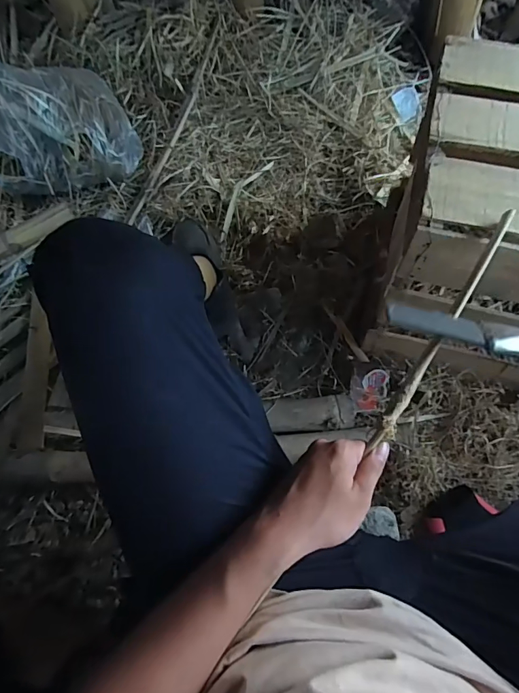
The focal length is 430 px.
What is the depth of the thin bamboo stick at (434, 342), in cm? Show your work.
Opposite edges: (509, 209), (375, 448)
Actual size ≈ 26.9 cm
Apparent size = √((509 − 375)² + (448 − 209)²) = 274 px
Distance = focal length × actual size ÷ apparent size = 430 × 26.9 ÷ 274 = 42.2 cm
